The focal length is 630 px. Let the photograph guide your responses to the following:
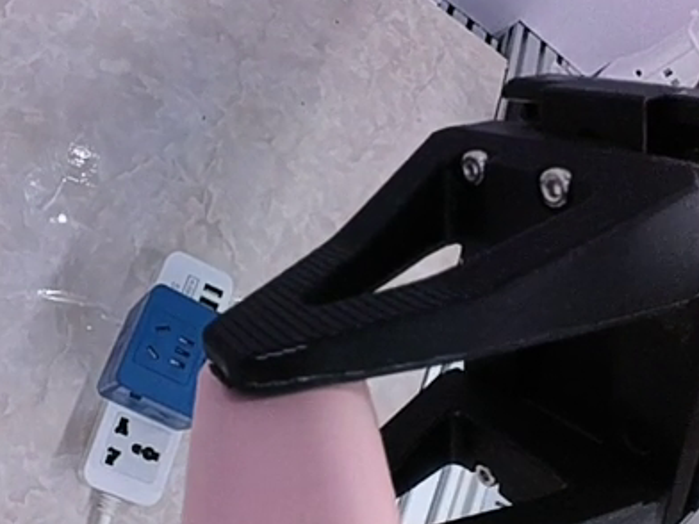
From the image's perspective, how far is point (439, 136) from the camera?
12.5 cm

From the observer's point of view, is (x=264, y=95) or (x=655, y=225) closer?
(x=655, y=225)

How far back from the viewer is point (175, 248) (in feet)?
1.40

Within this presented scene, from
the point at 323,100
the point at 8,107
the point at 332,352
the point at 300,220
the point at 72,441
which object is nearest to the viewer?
the point at 332,352

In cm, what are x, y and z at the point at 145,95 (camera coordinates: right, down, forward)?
(-15.4, -12.8, 45.2)

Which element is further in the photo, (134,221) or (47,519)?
(134,221)

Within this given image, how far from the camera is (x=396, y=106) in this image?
58.1 cm

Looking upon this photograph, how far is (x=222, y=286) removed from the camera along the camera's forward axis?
15.84 inches

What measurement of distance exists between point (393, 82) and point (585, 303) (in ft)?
1.74

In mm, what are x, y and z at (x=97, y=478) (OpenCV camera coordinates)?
(-142, 125, 326)

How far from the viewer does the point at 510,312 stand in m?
0.09

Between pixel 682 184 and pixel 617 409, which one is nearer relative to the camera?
pixel 682 184

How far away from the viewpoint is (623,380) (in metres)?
0.12

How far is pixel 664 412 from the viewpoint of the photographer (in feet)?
0.36

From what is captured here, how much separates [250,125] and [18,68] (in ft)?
0.62

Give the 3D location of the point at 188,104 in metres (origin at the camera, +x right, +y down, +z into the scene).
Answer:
(-0.124, -0.123, 0.468)

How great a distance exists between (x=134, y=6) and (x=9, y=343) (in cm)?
29.3

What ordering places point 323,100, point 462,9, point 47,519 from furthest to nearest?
point 462,9 > point 323,100 > point 47,519

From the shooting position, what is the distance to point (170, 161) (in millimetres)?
446

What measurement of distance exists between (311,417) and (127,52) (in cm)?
45.0

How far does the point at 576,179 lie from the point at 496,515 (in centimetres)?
6.3

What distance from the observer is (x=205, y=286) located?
0.40 meters

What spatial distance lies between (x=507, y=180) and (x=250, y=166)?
1.266 feet
